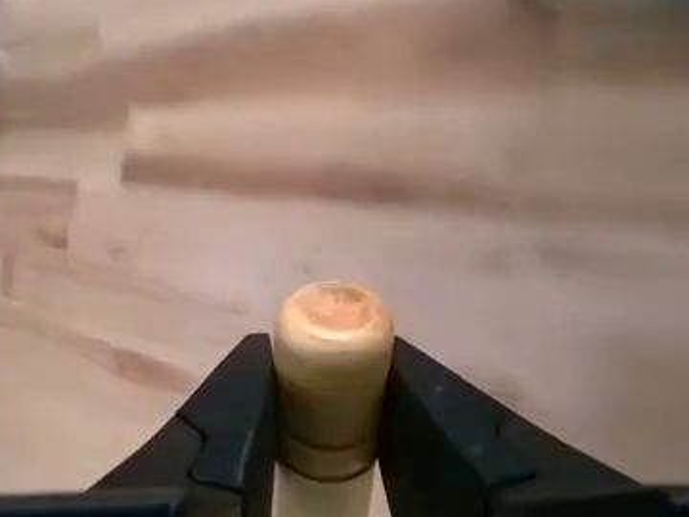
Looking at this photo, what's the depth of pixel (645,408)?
19.6 centimeters or so.
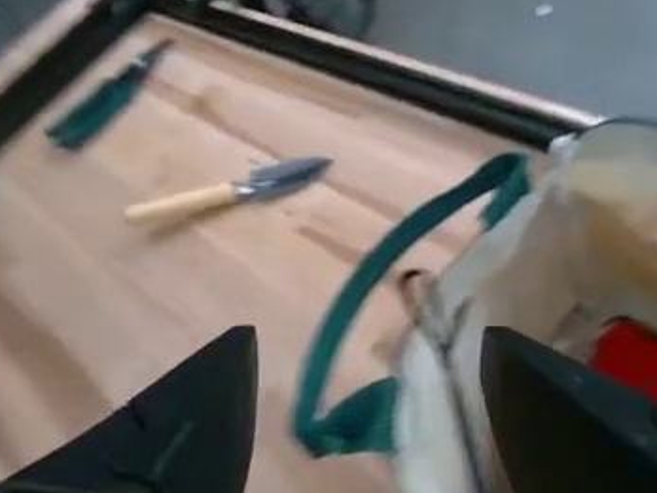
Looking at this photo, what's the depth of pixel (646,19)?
164.7 centimeters or so.
